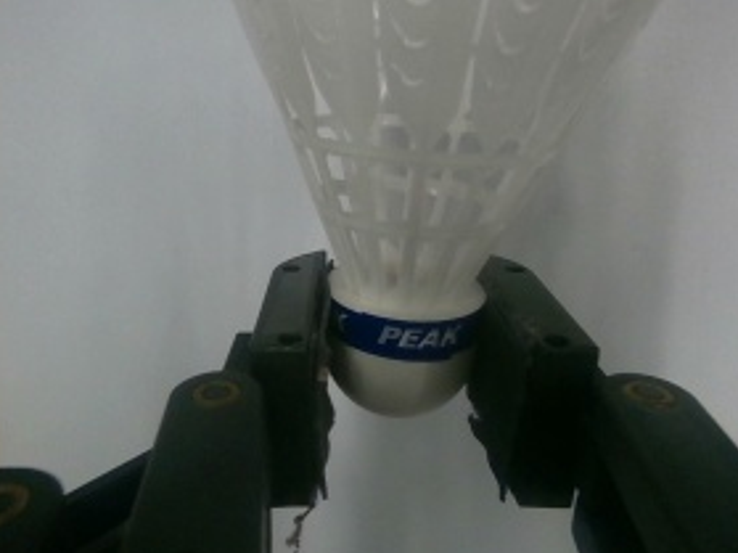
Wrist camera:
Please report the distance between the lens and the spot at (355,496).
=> 0.175 meters
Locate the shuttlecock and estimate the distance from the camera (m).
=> (400,207), 0.062 meters
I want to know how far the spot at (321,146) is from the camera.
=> 0.060 meters
